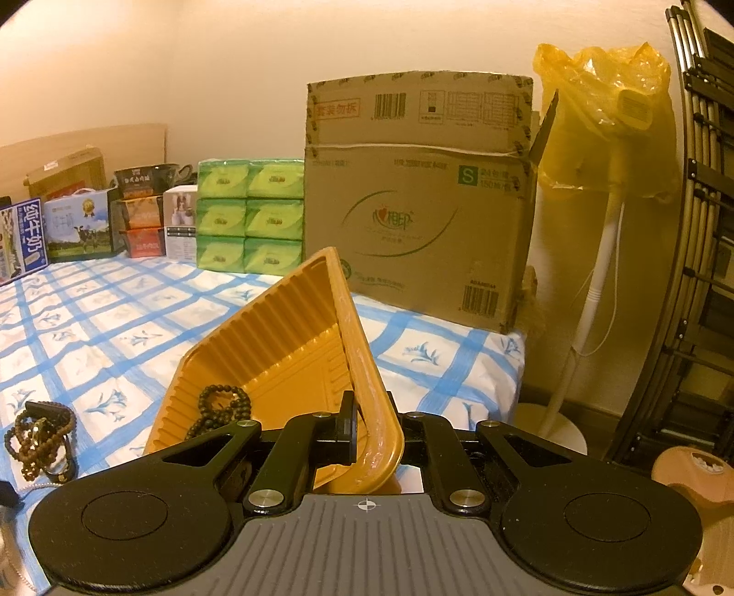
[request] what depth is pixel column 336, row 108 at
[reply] Around 20.1 inches.
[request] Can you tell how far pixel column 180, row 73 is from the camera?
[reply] Roughly 53.5 inches.
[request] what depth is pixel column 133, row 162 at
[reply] Approximately 56.5 inches.
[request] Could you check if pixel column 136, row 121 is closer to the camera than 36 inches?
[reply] No.
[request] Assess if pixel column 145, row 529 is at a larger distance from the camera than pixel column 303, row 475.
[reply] No.
